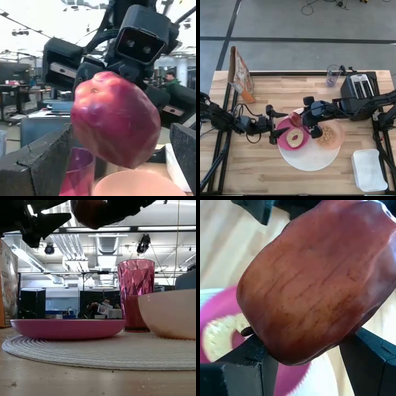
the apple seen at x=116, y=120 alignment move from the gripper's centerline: Left: 0.4 cm and up: 0.6 cm
